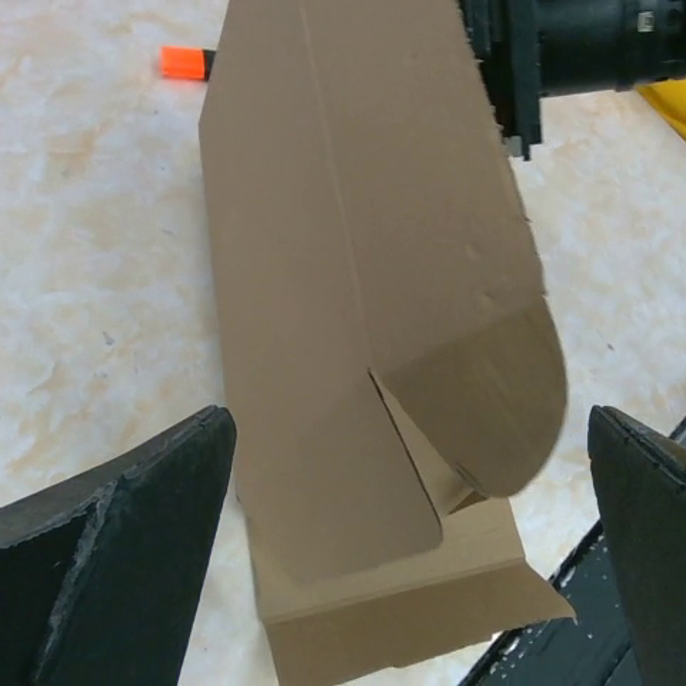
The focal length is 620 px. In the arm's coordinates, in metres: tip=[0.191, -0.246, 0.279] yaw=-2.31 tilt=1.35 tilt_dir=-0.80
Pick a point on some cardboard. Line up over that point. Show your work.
Cardboard: at (396, 378)
Going straight down, the gripper lands at: (334, 512)
Error right in the picture ≈ 0.003 m
Error up in the picture ≈ 0.023 m
Picture right, in the arm's axes = (cos(yaw), sin(yaw)) = (cos(-2.31), sin(-2.31)) = (-0.674, -0.739)
Picture up, in the arm's axes = (-sin(yaw), cos(yaw)) = (0.739, -0.674)
Move = error right × picture right + error up × picture up = 0.003 × (-0.674, -0.739) + 0.023 × (0.739, -0.674) = (0.015, -0.018) m
New position = tip + move = (0.191, -0.246) + (0.015, -0.018) = (0.206, -0.264) m
Distance to move = √(0.015² + (-0.018)²) = 0.023 m
Lined up already (within 0.02 m)? 0.023 ≥ 0.02, so no
